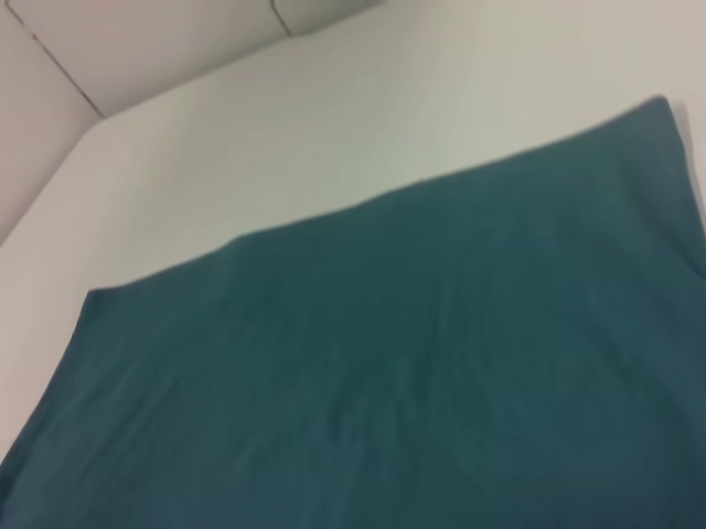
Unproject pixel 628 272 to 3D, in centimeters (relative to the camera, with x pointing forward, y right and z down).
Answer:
(37.2, 14.8, 0.3)

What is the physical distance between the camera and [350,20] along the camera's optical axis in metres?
0.875

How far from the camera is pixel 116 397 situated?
53.2 centimetres

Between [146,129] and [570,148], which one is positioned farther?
[146,129]

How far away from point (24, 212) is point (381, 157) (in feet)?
2.051

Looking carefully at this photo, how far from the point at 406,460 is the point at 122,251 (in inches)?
18.58

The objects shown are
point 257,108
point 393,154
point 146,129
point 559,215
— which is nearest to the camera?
point 559,215

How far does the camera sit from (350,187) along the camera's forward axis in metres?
0.581

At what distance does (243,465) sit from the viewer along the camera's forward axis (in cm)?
41.3

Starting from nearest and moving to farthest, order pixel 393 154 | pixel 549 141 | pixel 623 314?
1. pixel 623 314
2. pixel 549 141
3. pixel 393 154

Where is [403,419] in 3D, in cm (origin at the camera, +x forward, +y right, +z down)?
(37.7, 2.4, 8.6)

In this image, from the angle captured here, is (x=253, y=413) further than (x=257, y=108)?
No

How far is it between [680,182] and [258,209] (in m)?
0.371

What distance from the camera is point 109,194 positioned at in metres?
0.856

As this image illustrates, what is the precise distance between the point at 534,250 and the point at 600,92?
6.26 inches

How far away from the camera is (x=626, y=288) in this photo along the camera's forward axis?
0.366 m

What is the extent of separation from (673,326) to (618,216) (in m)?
0.092

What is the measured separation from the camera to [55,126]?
1.031 meters

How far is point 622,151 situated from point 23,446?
50.7 cm

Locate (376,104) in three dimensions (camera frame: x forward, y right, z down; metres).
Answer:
(0.668, 0.017, -0.163)

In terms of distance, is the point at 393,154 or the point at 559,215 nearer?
the point at 559,215

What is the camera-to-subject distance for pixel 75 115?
3.498ft

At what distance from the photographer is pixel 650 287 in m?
0.359
